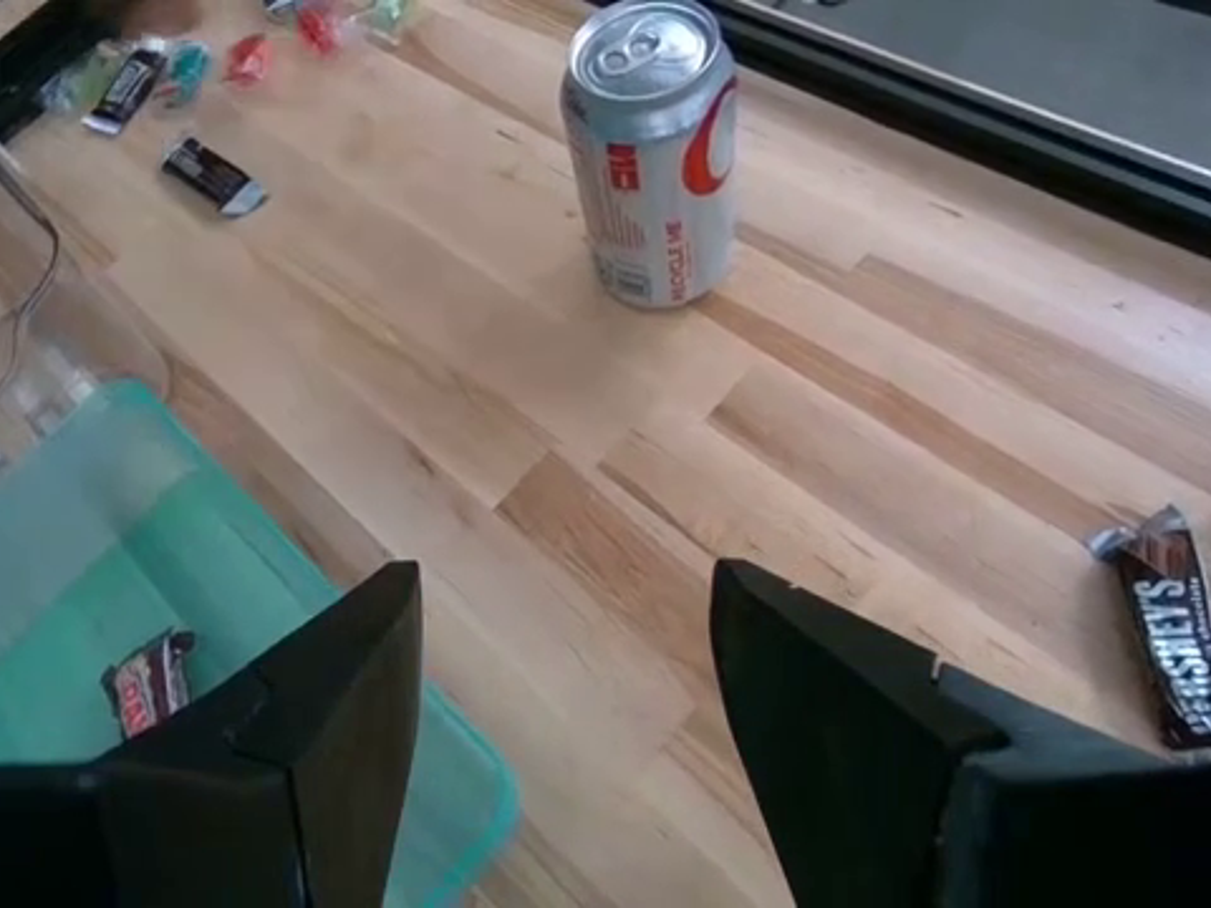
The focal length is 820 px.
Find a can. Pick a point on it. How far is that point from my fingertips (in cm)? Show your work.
Where the fingertips would meet: pixel (581, 593), depth ~ 10.9 cm
Can: pixel (649, 79), depth ~ 28.7 cm
Forward = object depth - fingertip depth = 28.7 - 10.9 = 17.8 cm
Right of the fingertips ~ 4.1 cm
Down from the fingertips ~ -15.0 cm
Distance = sqrt(forward**2 + right**2 + down**2) = sqrt(17.8**2 + 4.1**2 + (-15.0)**2) = 23.6 cm
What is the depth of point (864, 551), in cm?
32.3
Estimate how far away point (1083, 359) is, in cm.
33.5
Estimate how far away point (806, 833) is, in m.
0.08
